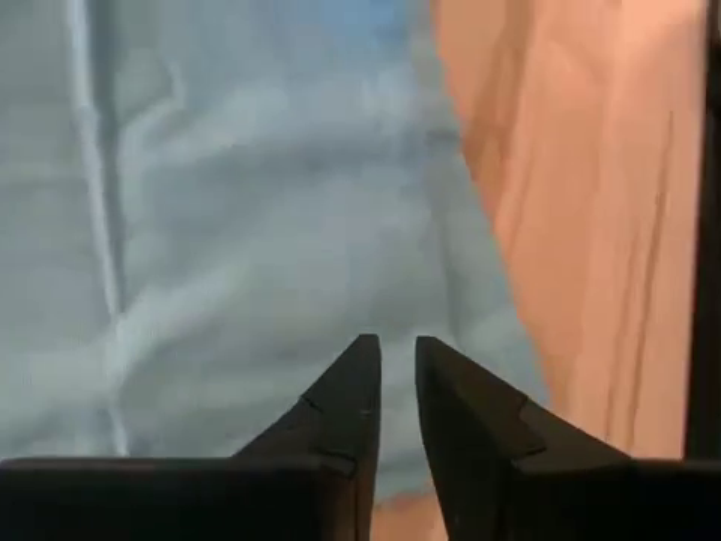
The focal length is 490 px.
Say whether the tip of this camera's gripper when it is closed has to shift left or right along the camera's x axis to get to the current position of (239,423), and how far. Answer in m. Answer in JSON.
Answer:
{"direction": "left", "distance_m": 0.044}

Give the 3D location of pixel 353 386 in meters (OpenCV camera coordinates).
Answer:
(-0.001, 0.019, 0.078)

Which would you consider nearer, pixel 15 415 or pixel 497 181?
pixel 15 415

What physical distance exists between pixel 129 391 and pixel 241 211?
0.07 metres

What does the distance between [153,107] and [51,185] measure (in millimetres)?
42

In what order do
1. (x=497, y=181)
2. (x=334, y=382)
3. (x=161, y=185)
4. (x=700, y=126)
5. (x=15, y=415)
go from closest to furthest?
(x=334, y=382), (x=15, y=415), (x=161, y=185), (x=497, y=181), (x=700, y=126)

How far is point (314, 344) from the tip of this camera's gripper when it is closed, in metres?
0.05

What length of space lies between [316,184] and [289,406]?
3.04 inches

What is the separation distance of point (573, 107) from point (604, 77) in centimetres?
2.9

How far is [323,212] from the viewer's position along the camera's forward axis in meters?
0.17

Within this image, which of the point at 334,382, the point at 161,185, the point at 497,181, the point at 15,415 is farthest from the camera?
the point at 497,181

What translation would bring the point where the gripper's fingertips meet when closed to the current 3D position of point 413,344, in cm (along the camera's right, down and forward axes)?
(1.1, 0.6, 5.8)

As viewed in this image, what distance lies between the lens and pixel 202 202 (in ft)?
0.53

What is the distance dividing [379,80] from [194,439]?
14.6 cm

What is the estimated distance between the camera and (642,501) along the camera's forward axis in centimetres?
3.6

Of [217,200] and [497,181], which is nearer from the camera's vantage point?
[217,200]

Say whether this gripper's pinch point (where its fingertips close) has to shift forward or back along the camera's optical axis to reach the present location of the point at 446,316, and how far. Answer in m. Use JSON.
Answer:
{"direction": "forward", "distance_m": 0.065}

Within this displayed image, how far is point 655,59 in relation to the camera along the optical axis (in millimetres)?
245

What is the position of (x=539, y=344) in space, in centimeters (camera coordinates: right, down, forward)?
(6.8, 2.8, 18.4)

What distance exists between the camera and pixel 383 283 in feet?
0.56

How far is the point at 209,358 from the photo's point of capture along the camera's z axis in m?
0.15

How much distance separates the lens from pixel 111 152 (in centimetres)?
15.6

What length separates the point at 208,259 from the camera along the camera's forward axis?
156 mm

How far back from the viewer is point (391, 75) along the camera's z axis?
0.639 ft

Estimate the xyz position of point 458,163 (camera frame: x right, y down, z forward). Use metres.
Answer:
(0.039, -0.043, 0.195)

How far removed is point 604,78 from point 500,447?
226mm
